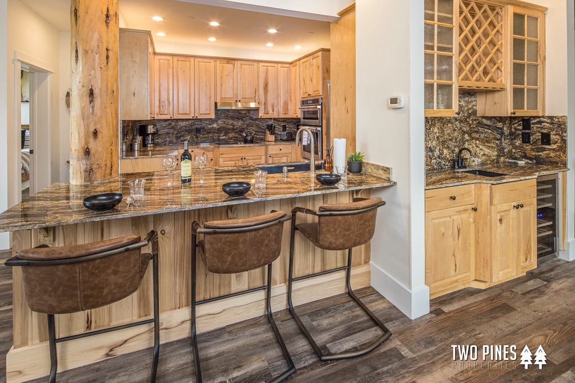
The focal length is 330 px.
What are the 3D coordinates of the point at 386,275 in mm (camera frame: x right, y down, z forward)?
(788, 672, 2662)

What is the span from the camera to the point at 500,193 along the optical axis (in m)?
2.69

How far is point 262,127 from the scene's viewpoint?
21.3 feet

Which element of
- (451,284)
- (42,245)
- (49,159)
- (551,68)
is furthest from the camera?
(49,159)

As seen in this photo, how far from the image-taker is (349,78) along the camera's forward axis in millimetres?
3508

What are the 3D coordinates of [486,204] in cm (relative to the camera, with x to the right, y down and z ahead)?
(160, 10, 268)

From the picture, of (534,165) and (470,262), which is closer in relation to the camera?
(470,262)

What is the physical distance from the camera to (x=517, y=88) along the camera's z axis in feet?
10.7

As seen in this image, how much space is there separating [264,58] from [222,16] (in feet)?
6.76

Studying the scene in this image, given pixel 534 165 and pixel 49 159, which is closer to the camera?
pixel 534 165

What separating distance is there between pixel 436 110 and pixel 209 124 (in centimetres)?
430

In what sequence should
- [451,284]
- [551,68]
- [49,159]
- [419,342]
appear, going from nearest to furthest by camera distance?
1. [419,342]
2. [451,284]
3. [551,68]
4. [49,159]

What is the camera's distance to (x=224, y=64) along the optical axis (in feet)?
18.9

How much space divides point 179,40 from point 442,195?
4.91 metres

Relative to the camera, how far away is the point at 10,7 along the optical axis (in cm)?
348

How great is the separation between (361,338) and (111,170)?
2.22m

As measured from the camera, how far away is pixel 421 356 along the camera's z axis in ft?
6.54

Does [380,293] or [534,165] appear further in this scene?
[534,165]

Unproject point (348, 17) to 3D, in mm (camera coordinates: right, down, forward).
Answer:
(618, -1764, 3377)

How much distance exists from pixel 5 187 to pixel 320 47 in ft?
16.4

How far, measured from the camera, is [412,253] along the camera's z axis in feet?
7.86

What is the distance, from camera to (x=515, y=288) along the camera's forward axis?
279cm

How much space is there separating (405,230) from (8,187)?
397 cm
